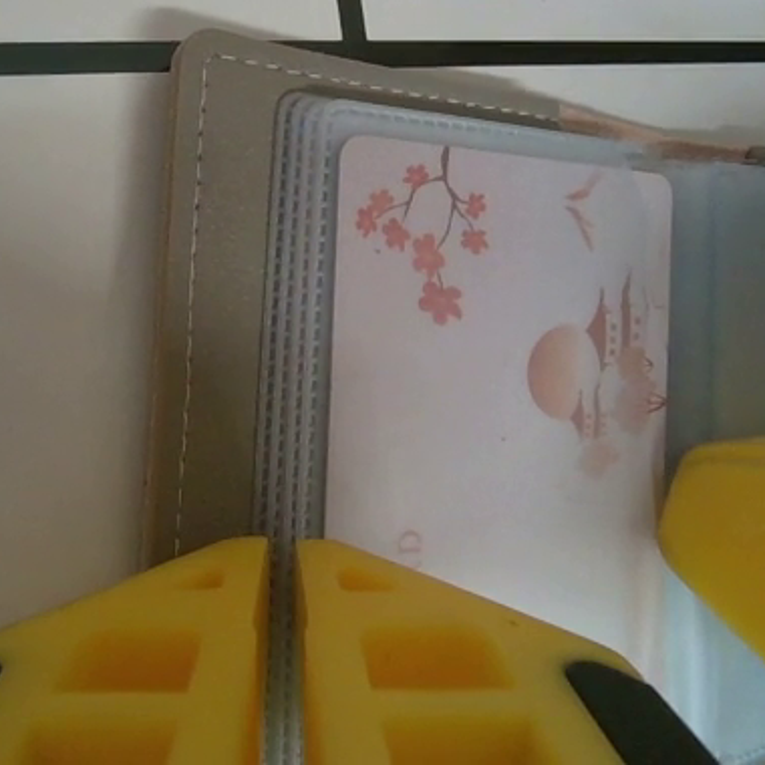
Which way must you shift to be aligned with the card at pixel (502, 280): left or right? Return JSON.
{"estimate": "right"}
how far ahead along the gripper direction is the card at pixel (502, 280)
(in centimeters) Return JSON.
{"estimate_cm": 2.4}
